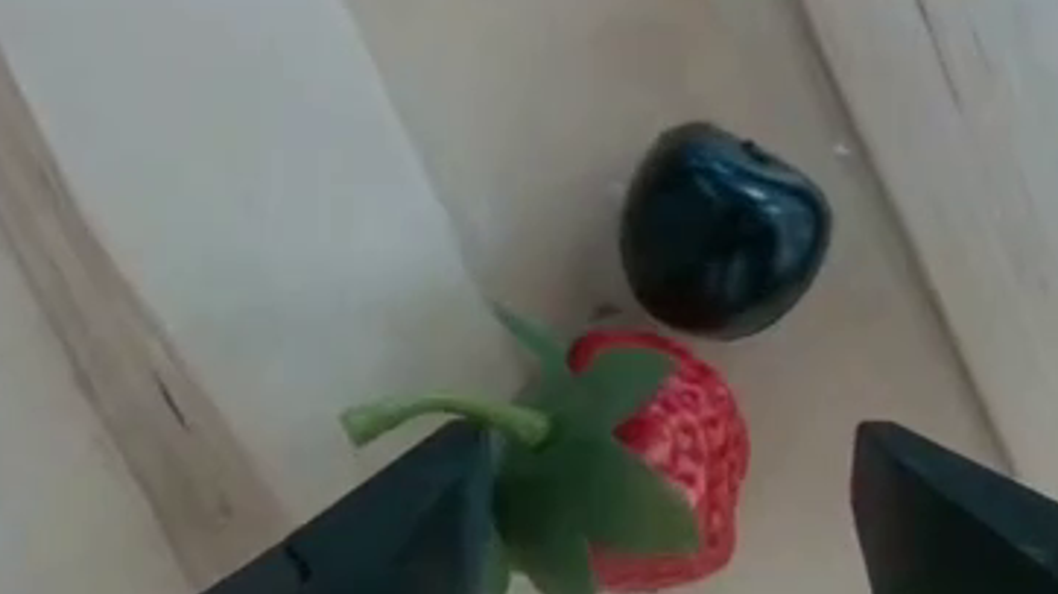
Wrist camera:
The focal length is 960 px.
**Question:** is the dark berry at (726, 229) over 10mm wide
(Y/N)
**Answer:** Y

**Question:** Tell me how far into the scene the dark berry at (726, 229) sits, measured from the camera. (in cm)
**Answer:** The camera is 10.7cm from the dark berry at (726, 229).

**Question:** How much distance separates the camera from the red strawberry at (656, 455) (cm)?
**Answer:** Around 11.0cm.

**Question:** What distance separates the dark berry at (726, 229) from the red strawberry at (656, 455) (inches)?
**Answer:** My estimate is 1.1in.

